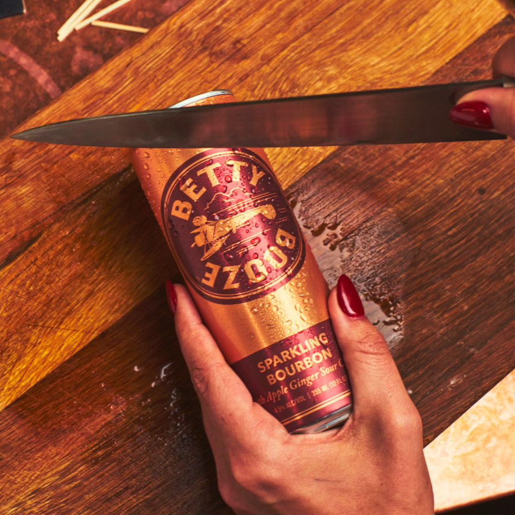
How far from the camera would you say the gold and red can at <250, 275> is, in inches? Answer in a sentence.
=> The range from the camera to the gold and red can at <250, 275> is 11.6 inches.
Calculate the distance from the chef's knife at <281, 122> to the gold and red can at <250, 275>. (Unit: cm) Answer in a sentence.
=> Measured in 3D, the distance from the chef's knife at <281, 122> to the gold and red can at <250, 275> is 5.7 centimetres.
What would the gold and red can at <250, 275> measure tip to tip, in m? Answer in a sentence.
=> The span of the gold and red can at <250, 275> along its longest direction is 0.131 metres.
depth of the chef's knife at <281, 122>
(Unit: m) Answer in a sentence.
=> The estimated depth of the chef's knife at <281, 122> from the camera is 0.294 metres.
